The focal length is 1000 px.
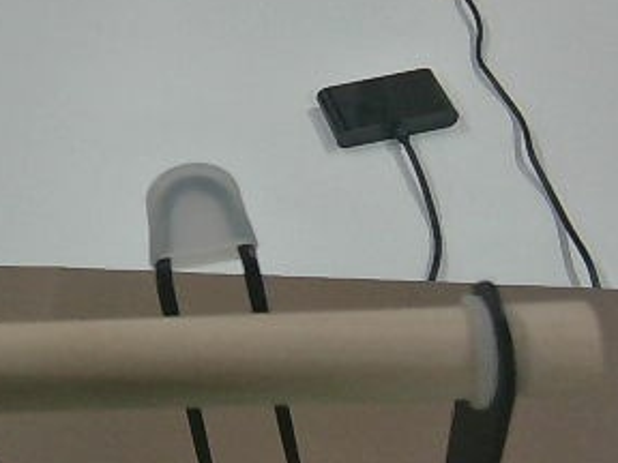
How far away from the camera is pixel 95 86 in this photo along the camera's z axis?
64.2 cm

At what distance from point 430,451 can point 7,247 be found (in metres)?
0.30

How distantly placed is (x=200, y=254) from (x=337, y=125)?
0.42 m

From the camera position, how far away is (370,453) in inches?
13.29

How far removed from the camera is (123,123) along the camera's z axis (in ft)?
2.02

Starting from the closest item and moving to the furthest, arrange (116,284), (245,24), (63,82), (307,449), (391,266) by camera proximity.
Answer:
1. (307,449)
2. (116,284)
3. (391,266)
4. (63,82)
5. (245,24)

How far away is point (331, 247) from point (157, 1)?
0.877 feet

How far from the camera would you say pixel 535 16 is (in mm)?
692

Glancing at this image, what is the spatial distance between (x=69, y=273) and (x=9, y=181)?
210mm

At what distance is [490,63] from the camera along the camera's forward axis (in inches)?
25.87

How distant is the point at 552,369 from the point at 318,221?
411 millimetres

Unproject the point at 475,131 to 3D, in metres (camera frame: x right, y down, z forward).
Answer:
(0.098, -0.060, 0.610)

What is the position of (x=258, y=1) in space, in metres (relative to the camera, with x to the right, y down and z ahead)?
(-0.036, -0.164, 0.707)

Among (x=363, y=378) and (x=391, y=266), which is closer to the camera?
(x=363, y=378)

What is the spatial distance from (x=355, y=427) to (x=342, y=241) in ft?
0.70

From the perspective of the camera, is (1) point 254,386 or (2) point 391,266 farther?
(2) point 391,266

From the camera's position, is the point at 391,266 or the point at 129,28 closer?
the point at 391,266

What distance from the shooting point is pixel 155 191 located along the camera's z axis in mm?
200

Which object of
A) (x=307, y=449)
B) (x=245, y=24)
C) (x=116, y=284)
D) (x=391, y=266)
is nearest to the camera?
(x=307, y=449)

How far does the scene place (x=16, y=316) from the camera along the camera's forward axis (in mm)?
376

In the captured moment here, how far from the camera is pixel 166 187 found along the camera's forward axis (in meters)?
0.20

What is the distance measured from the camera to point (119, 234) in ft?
1.81

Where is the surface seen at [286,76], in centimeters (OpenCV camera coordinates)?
(-1.5, -10.1, 64.8)
